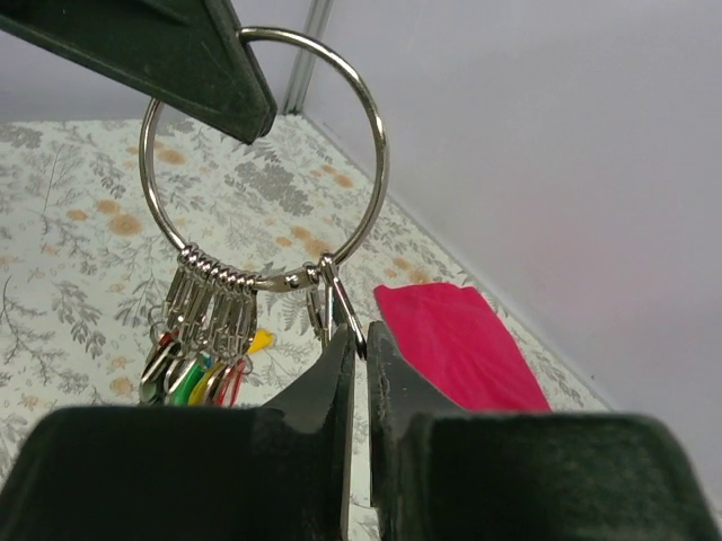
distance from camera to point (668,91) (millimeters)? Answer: 546
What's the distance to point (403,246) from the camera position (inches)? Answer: 30.2
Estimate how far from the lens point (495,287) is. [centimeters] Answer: 78.1
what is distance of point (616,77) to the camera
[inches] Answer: 22.8
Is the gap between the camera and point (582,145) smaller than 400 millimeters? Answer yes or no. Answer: No.
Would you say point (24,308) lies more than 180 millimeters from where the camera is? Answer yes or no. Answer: Yes.
